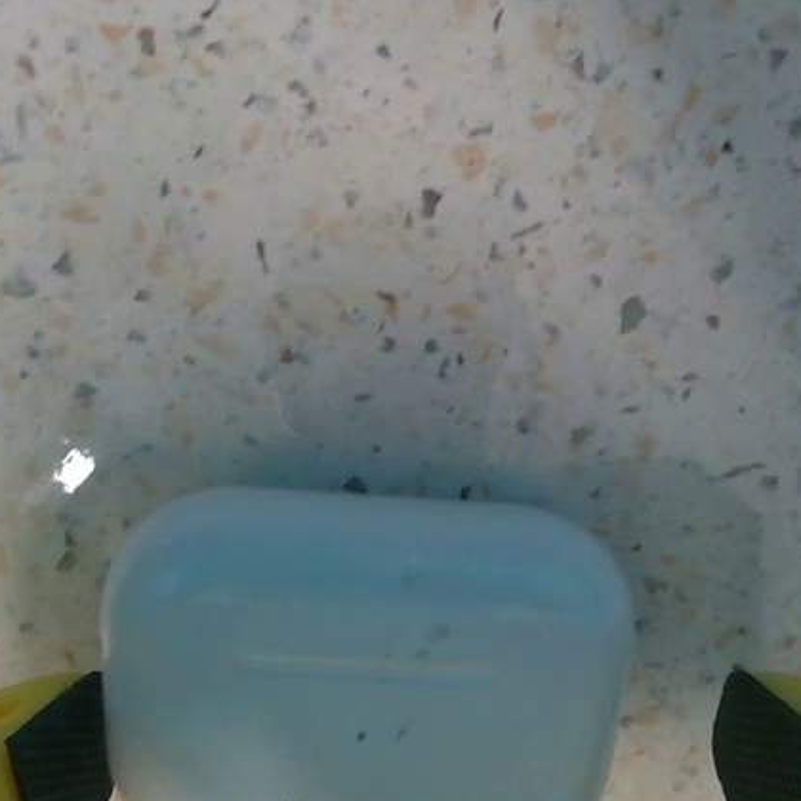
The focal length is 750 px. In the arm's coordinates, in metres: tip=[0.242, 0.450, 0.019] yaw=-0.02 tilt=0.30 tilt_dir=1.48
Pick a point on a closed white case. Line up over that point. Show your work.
Closed white case: pixel (363, 674)
Going straight down, the gripper lands at: (414, 710)
Gap right in the image ≈ -0.005 m
Gap up in the image ≈ 0.011 m
Image right, in the arm's axes = (cos(yaw), sin(yaw)) = (cos(-0.02), sin(-0.02)) = (1.000, -0.020)
Image up, in the arm's axes = (-sin(yaw), cos(yaw)) = (0.020, 1.000)
Move = gap right * image right + gap up * image up = -0.005 * (1.000, -0.020) + 0.011 * (0.020, 1.000) = (-0.005, 0.011) m
Goal = tip + move = (0.242, 0.450) + (-0.005, 0.011) = (0.237, 0.461) m
Distance to move = sqrt((-0.005)^2 + 0.011^2) = 0.012 m
Lined up before the move (within 0.02 m)? 0.012 < 0.02, so yes
